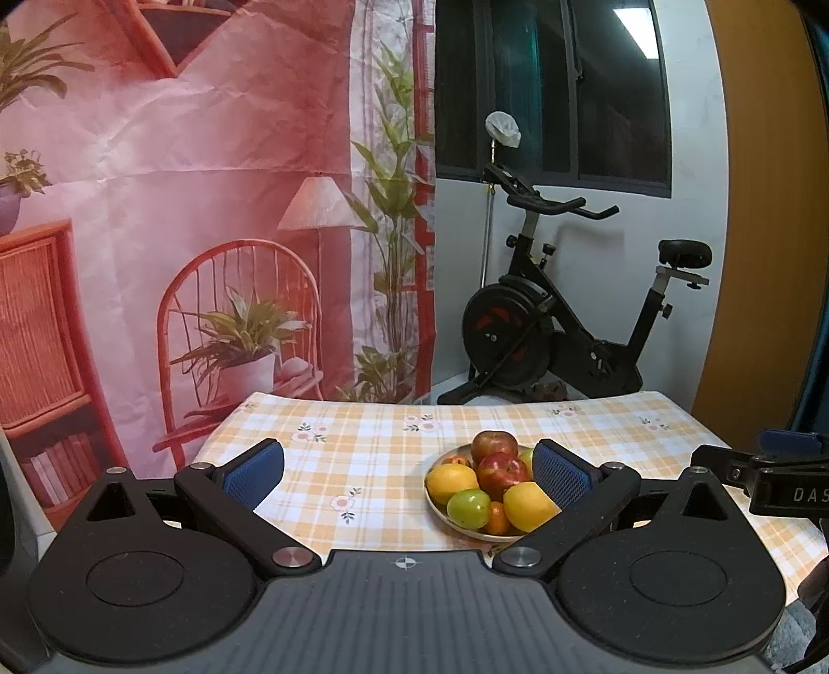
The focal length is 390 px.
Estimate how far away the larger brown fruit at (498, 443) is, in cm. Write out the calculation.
Physical size: about 6.3 cm
Edge pixels: (471, 449), (516, 440)
Apparent size = sqrt((516 - 471)^2 + (449 - 440)^2) = 46 px
Depth = focal length * physical size / apparent size = 390 * 6.3 / 46 = 53.4 cm
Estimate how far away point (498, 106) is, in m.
1.791
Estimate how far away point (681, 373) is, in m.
1.321
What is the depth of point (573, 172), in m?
1.588
